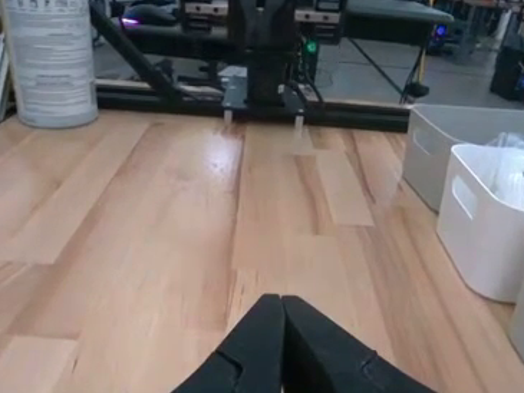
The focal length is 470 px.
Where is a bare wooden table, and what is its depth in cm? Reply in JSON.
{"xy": [105, 244], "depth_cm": 38.9}
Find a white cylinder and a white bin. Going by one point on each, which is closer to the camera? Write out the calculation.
White cylinder: at (49, 50), depth ≈ 57.4 cm
White bin: at (493, 244), depth ≈ 34.2 cm
Comparison: 34.2 < 57.4
Closer: white bin
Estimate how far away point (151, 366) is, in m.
0.28
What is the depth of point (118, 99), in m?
0.71
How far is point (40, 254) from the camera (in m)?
0.37
